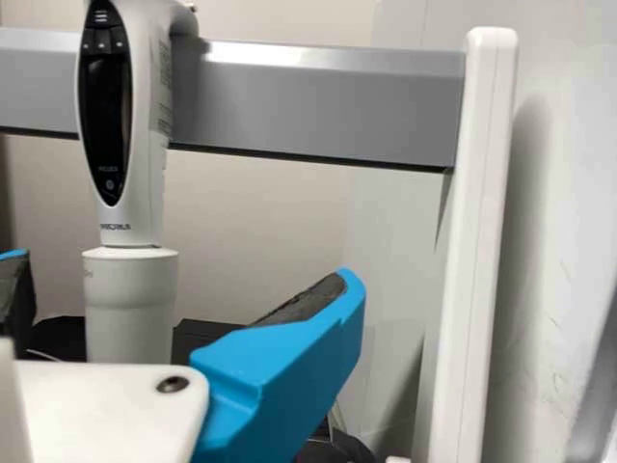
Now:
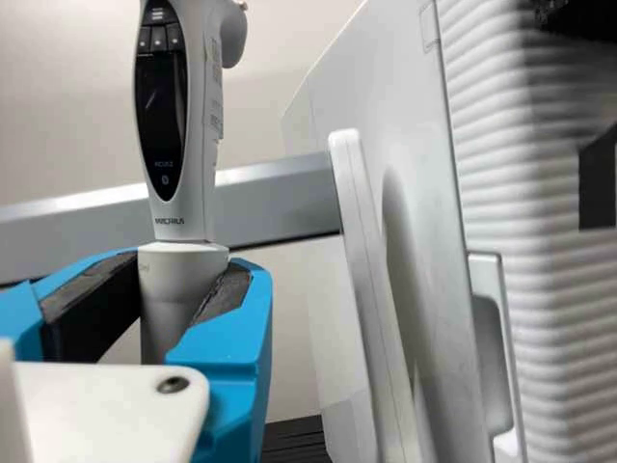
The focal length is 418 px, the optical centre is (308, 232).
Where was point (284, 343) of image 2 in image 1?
[307, 258]
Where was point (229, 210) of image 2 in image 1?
[309, 105]
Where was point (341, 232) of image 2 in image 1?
[447, 171]
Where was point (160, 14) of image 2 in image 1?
moved
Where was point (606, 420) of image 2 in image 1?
out of view
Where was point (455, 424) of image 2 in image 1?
[514, 434]
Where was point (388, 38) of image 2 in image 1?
out of view
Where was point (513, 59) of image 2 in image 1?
out of view
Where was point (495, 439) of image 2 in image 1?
out of view
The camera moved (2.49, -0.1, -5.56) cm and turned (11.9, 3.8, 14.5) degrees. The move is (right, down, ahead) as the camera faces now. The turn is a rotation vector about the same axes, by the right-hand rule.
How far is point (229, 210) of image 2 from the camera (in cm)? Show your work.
Same point in image 1: (309, 105)
Lens distortion: small
Without the rotation = (309, 105) rotated by (-11.9, -3.8, -14.5) degrees = (262, 201)
Disparity in x = 262 - 229 = 33 px
Pixels from centre = 262 - 308 = -46 px
Depth = (focal length * move right - pixels from centre * move ahead) / disparity = (418 * 2.49 - (-46) * (-5.56)) / 33 = (1040.82 - 255.76) / 33 = 785.06 / 33 = 23.8 cm
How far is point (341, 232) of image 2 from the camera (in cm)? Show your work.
Same point in image 1: (447, 171)
Lens distortion: small
Without the rotation = (447, 171) rotated by (-11.9, -3.8, -14.5) degrees = (407, 229)
Disparity in x = 407 - 341 = 66 px
Pixels from centre = 407 - 308 = 99 px
Depth = (focal length * move right - pixels from centre * move ahead) / disparity = (418 * 2.49 - 99 * (-5.56)) / 66 = (1040.82 - (-550.44)) / 66 = 1591.26 / 66 = 24.1 cm
